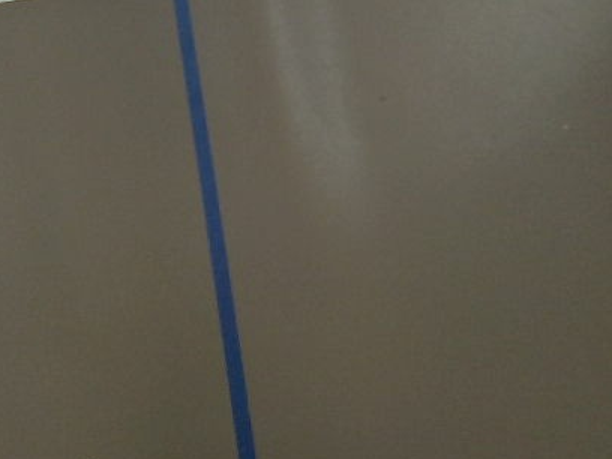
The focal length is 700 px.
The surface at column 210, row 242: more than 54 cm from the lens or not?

no

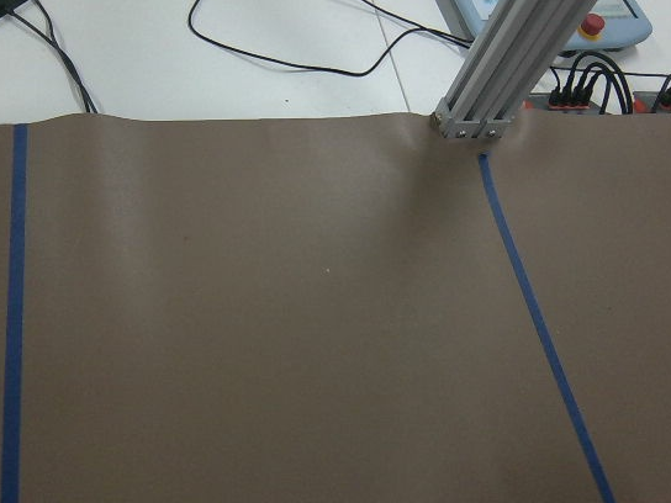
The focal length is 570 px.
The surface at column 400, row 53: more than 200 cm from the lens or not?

no

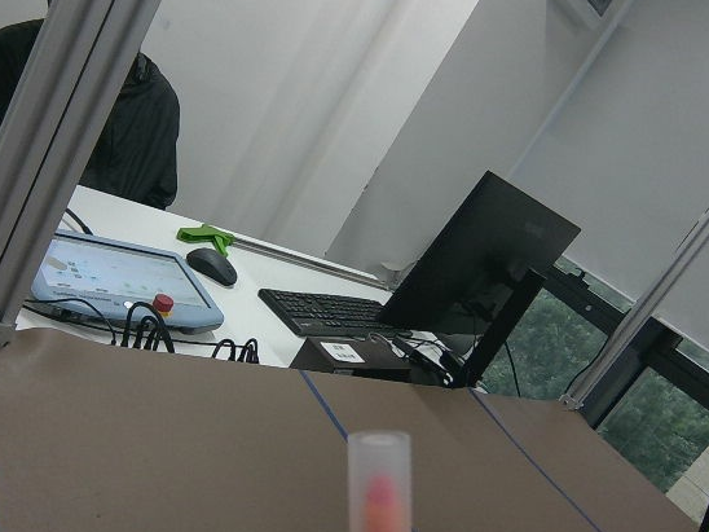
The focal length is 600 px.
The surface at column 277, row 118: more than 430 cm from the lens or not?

no

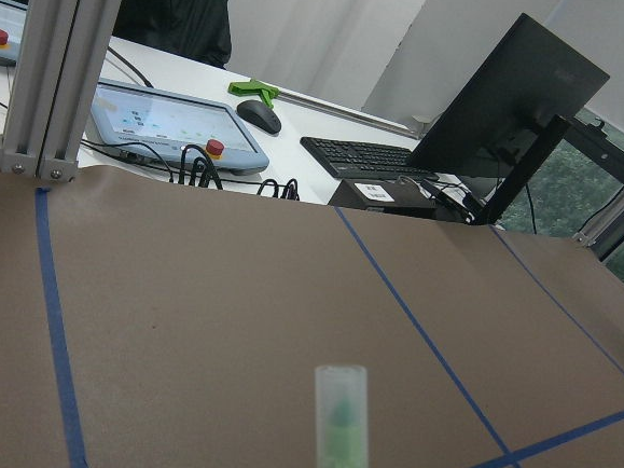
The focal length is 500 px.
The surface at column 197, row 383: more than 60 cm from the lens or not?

no

